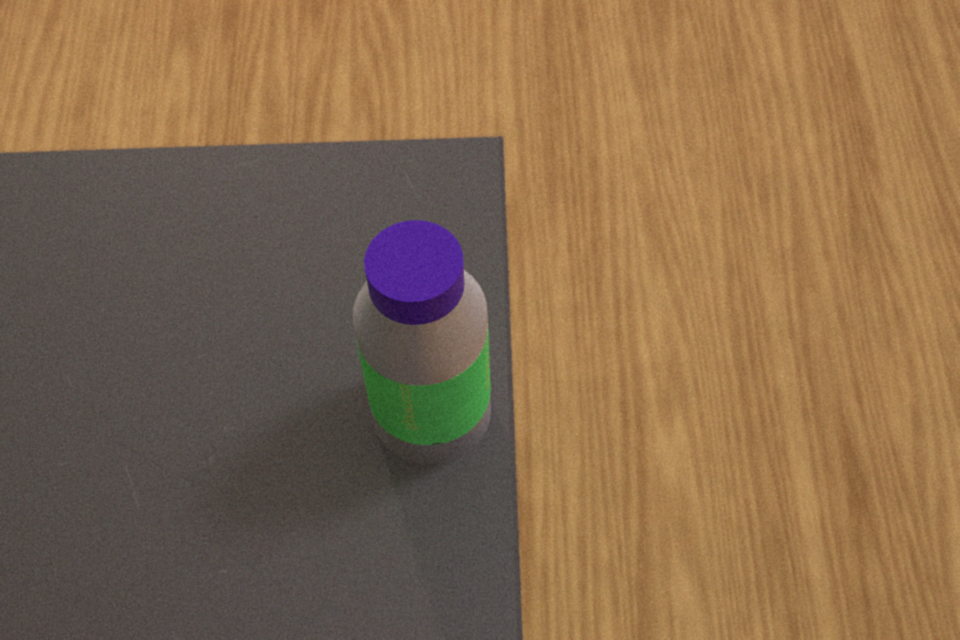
the bottle @ 423,344 camera range ... 0.404 m.
line length the spot at pixel 430,392 to the bottle @ 423,344 ... 0.023 m.
the spot at pixel 798,218 z-depth ... 1.439 m.
camera proximity the spot at pixel 761,60 vs the spot at pixel 438,376 ... The spot at pixel 438,376.
